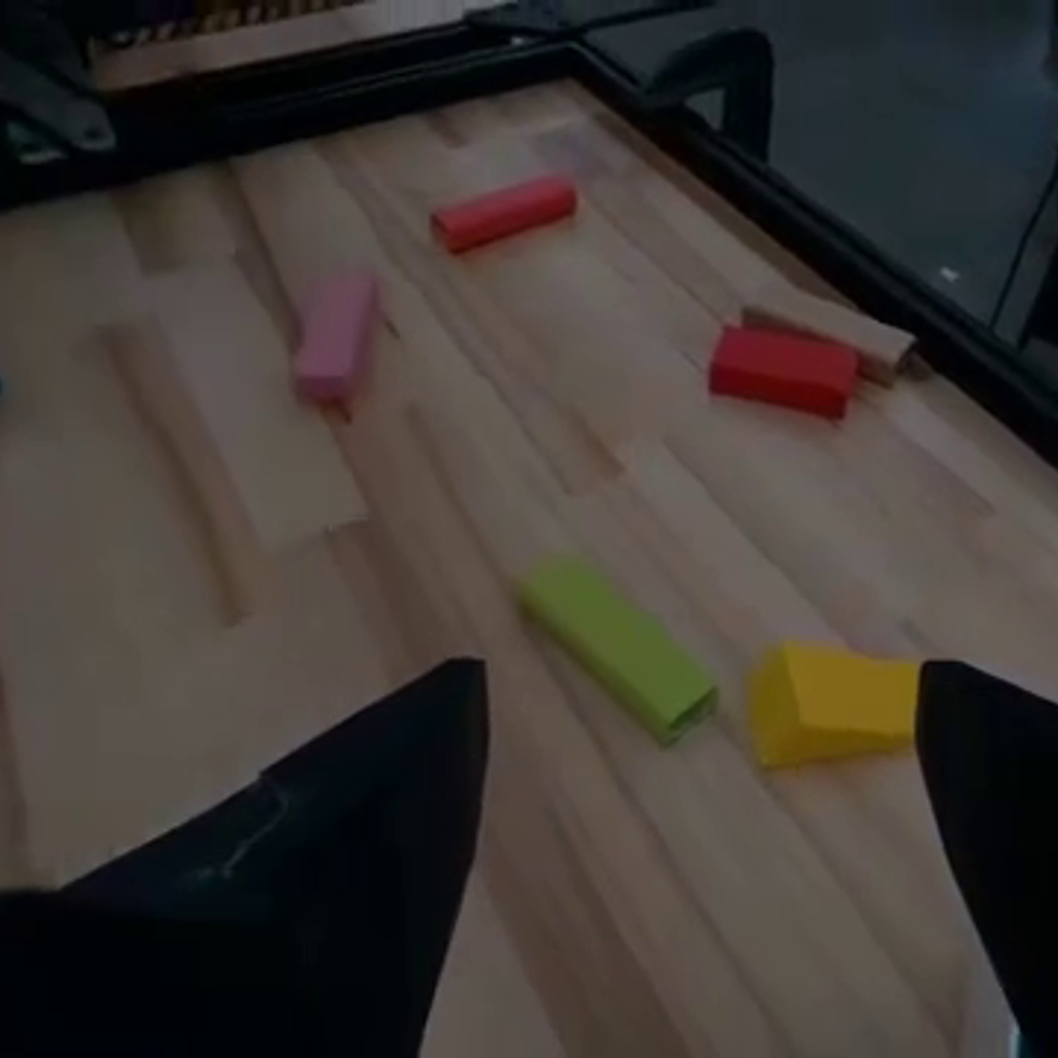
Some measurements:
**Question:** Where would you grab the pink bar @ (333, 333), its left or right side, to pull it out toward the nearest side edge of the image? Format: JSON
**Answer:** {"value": "left"}

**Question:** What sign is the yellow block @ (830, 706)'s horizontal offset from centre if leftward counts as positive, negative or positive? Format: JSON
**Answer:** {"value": "negative"}

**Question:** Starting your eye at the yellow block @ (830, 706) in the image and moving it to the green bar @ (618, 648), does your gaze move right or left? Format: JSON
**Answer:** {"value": "left"}

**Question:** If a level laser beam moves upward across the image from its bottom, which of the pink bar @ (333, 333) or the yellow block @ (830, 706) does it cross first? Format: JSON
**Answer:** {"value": "the yellow block"}

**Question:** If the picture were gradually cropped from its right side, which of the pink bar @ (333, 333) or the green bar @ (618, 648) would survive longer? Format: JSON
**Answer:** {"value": "the pink bar"}

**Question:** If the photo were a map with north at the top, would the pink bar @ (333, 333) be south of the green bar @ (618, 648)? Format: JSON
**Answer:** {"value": "no"}

